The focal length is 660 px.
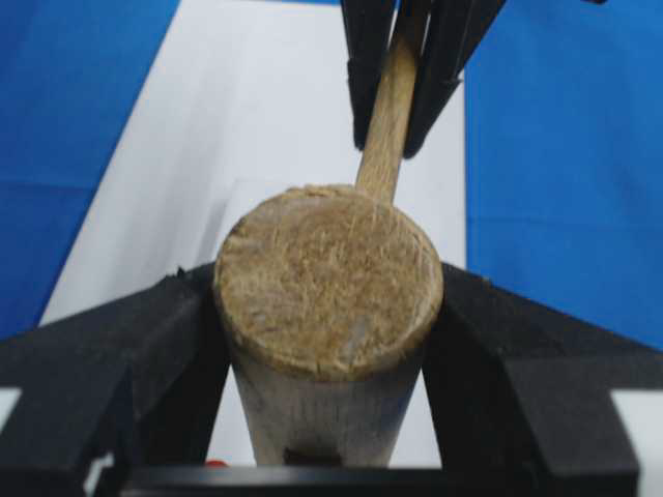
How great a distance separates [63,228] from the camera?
0.39 m

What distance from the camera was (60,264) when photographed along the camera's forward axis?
0.38 meters

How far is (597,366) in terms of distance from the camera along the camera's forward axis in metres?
0.09

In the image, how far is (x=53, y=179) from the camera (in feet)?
1.37

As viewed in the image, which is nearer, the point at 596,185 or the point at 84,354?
the point at 84,354

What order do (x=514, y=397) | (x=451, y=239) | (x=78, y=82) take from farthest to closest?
(x=78, y=82), (x=451, y=239), (x=514, y=397)

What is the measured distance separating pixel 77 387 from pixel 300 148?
352 mm

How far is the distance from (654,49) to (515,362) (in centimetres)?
48.9

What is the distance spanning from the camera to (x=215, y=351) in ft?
0.47

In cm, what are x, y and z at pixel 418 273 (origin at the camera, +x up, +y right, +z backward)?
(-0.5, 1.6, -11.0)

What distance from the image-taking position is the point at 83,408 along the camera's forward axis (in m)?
0.09

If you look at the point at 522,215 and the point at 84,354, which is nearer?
the point at 84,354

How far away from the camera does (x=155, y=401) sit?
10.3cm

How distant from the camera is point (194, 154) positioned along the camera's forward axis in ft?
1.41

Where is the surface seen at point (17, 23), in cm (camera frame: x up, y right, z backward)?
(17.5, -23.9, -51.7)

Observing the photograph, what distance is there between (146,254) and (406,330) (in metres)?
0.30

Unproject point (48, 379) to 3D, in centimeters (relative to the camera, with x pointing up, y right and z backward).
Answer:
(-1.9, -3.8, -9.1)

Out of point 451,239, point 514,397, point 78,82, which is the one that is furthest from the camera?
point 78,82

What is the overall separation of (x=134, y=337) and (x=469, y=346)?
0.175 ft

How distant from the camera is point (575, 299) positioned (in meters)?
0.36

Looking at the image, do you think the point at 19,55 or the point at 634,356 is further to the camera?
the point at 19,55

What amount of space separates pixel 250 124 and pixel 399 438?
0.769ft
